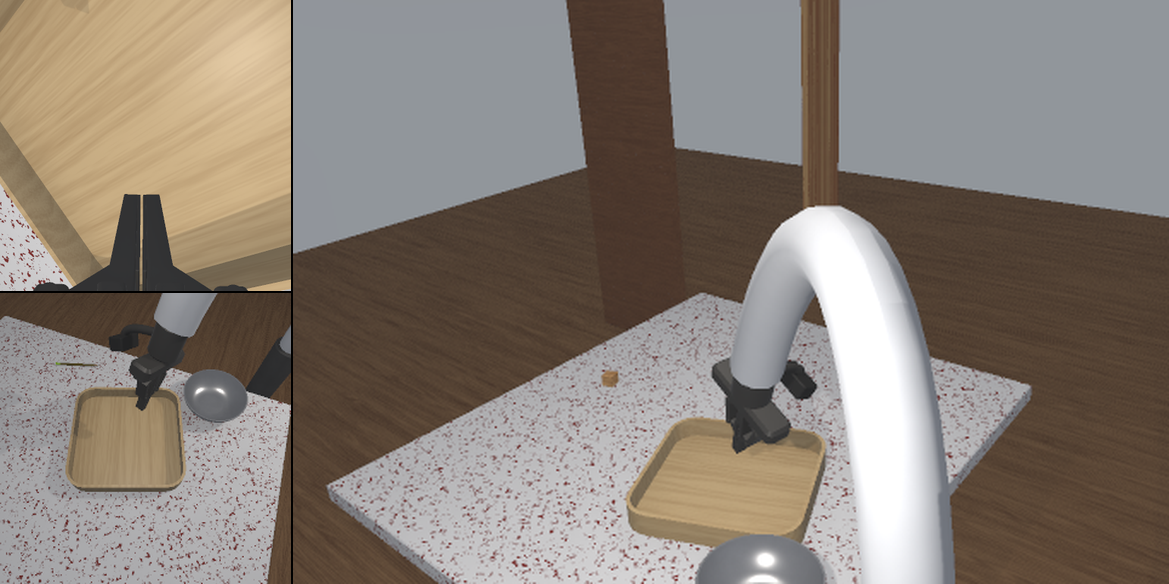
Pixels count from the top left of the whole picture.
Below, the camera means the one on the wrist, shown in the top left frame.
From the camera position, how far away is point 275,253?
7.44 inches

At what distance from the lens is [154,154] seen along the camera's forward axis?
20.5cm

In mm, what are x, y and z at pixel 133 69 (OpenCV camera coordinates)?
(-8, -50, 190)

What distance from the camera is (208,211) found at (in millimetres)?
203

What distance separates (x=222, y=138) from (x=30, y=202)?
16.3cm

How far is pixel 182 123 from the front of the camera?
0.621 feet

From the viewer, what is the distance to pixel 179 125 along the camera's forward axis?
0.625ft

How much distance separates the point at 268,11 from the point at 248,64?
0.091 ft

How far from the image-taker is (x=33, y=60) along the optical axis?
218 mm

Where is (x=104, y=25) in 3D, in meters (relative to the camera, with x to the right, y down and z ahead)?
(-0.026, -0.078, 0.187)

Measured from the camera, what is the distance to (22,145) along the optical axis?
0.25 m

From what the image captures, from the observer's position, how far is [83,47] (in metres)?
0.20

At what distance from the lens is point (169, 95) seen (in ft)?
0.61

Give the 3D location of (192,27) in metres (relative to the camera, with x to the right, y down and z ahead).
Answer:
(0.027, -0.068, 0.168)
